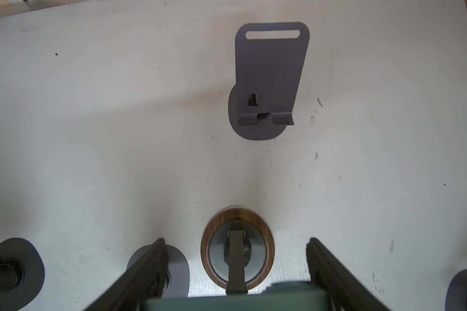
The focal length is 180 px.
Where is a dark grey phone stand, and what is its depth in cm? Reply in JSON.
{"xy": [269, 60], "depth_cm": 14.8}
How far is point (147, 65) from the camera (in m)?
0.249
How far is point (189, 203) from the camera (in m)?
0.236
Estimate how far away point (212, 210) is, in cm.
23.5
